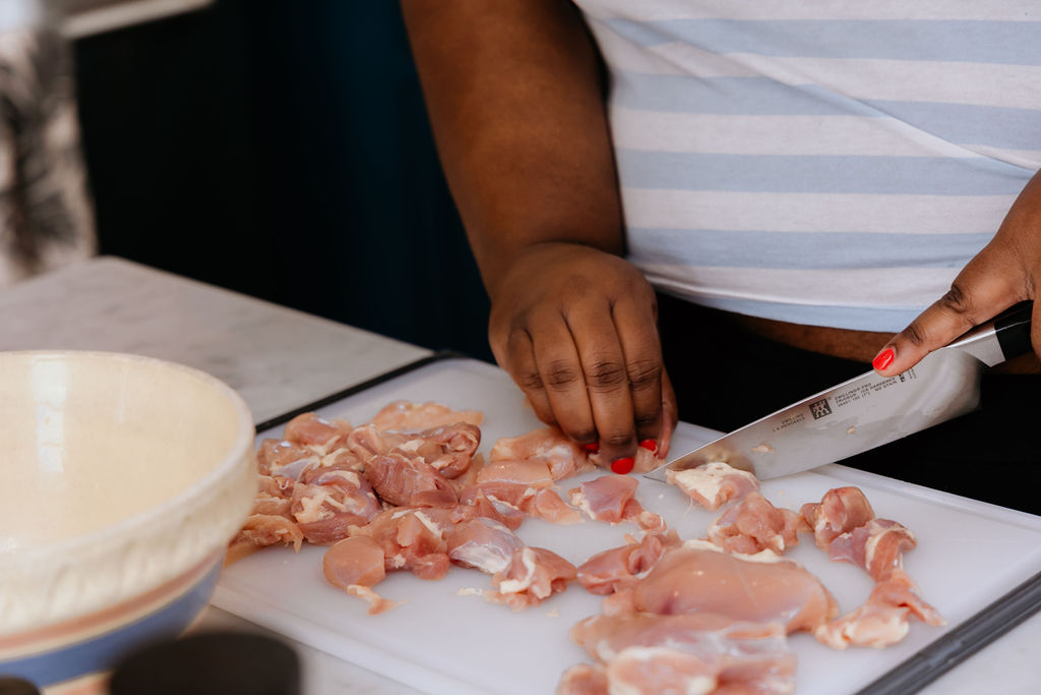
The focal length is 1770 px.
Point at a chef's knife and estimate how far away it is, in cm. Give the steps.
Pixel: (869, 407)
Edges: (648, 476), (1029, 342)
Size in pixels = √((1029 − 648)² + (476 − 342)²) = 404 px
Real size ≈ 22.7 cm
Distance = focal length × real size / size in pixels = 1770 × 22.7 / 404 = 99.5 cm
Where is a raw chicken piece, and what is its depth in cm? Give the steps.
Pixel: (734, 587)
Edges: (640, 580), (834, 599)
Size in pixels = √((834 − 640)² + (599 − 580)²) = 195 px
Real size ≈ 9.4 cm
Distance = focal length × real size / size in pixels = 1770 × 9.4 / 195 = 85.3 cm
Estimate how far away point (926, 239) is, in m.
1.073
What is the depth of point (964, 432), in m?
1.048
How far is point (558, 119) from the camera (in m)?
1.189
